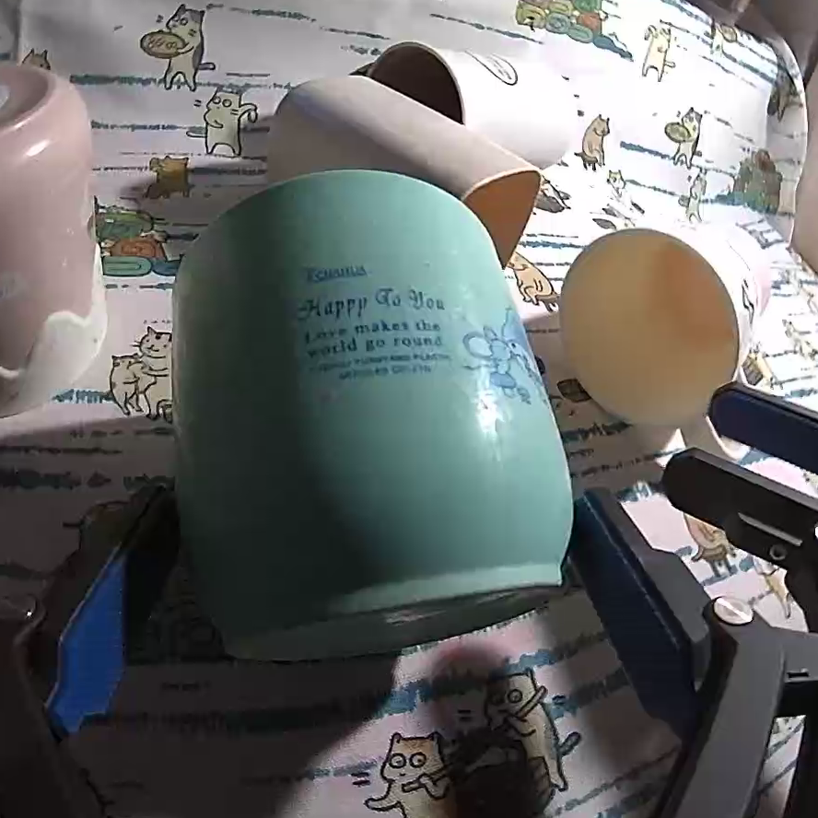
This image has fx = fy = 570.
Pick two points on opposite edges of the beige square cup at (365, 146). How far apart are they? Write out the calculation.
Real span: about 11.8 cm
Endpoints: (275, 114), (533, 207)
Apparent span = sqrt((533 - 275)^2 + (207 - 114)^2) = 274 px
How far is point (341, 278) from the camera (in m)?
0.103
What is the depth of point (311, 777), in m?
0.110
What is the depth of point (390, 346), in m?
0.095
